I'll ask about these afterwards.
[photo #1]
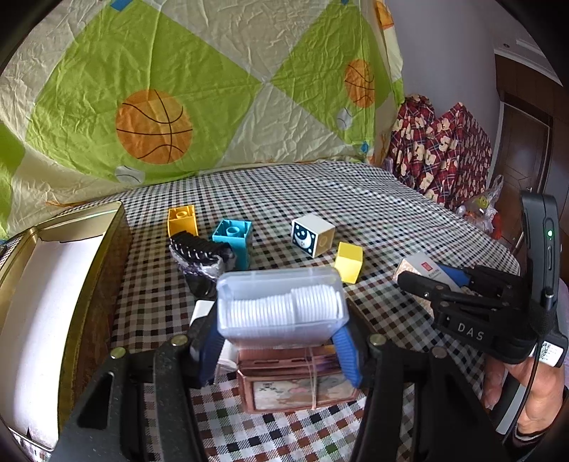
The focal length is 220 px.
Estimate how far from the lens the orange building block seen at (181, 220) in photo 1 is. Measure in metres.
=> 0.215 m
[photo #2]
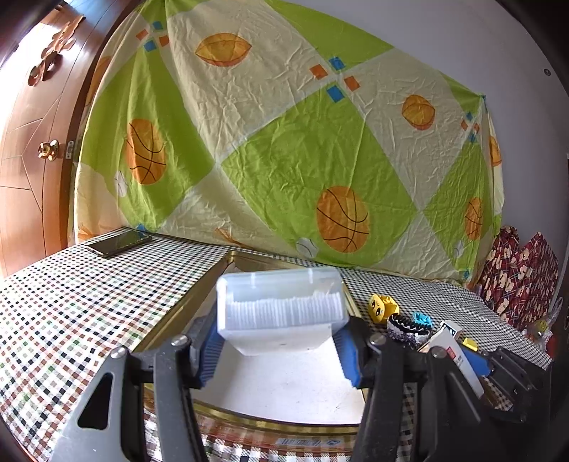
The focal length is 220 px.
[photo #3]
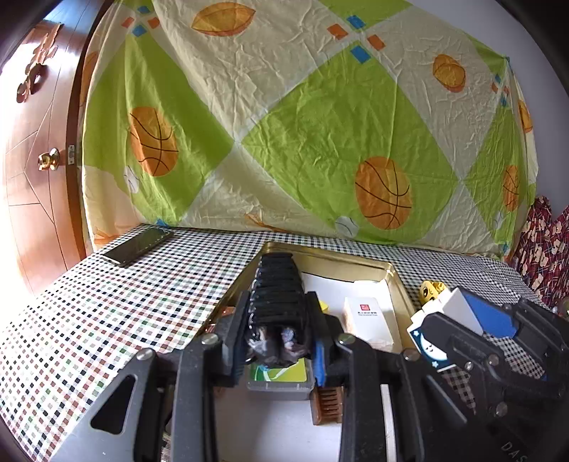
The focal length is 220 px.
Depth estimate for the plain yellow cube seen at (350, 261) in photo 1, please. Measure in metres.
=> 0.195 m
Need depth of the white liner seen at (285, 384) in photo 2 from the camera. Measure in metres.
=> 0.170 m
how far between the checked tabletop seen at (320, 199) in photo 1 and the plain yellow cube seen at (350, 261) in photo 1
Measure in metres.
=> 0.205 m
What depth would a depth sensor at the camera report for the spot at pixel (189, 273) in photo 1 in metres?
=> 0.186 m
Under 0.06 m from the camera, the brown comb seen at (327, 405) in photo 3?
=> no
